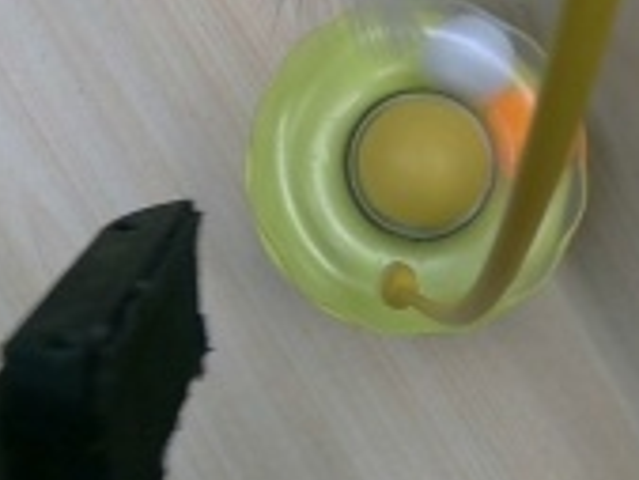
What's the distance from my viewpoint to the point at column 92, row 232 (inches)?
10.1 inches

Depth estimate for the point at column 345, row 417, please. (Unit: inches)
10.1 inches

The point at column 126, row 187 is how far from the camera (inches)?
10.1 inches

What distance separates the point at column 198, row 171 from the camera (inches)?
10.0 inches

